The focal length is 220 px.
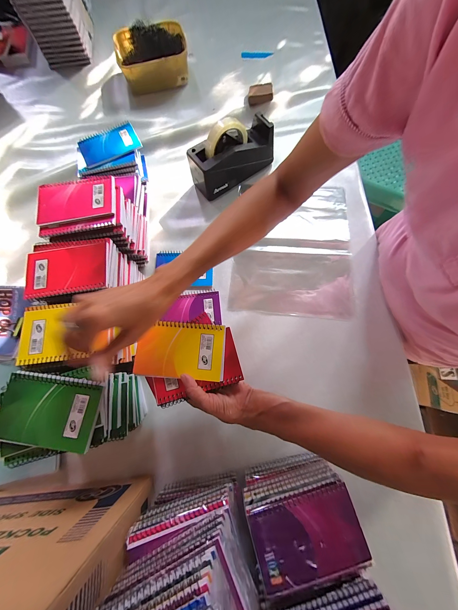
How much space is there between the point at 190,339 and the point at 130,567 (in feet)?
0.88

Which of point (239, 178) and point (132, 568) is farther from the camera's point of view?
point (239, 178)

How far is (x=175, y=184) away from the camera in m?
0.56

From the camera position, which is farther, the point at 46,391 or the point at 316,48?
the point at 316,48

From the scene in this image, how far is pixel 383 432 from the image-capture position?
263 mm

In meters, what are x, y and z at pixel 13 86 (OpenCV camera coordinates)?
(-0.678, -0.688, 0.680)

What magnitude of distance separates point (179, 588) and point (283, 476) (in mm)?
183

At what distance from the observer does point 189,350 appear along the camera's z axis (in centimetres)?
31.9

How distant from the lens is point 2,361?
435mm

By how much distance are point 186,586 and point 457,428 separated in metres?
1.43

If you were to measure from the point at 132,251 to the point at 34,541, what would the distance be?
42.0cm

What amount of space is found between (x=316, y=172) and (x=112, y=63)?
877 mm

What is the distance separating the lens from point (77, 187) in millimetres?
386

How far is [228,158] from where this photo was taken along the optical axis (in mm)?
466

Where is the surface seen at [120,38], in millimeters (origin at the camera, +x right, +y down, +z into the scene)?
(-317, -779, 632)

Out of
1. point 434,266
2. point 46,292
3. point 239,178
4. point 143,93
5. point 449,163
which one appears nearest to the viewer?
point 449,163

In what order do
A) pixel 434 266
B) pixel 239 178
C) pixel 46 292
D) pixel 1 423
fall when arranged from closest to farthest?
1. pixel 434 266
2. pixel 1 423
3. pixel 46 292
4. pixel 239 178

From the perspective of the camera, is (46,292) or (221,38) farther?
(221,38)

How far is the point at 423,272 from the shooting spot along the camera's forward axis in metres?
0.26

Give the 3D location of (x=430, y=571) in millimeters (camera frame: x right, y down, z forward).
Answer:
(323, 427, 346)

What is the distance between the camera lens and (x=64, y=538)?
0.802ft

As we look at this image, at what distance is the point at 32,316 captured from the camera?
0.33m

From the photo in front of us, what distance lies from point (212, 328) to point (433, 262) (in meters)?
0.27
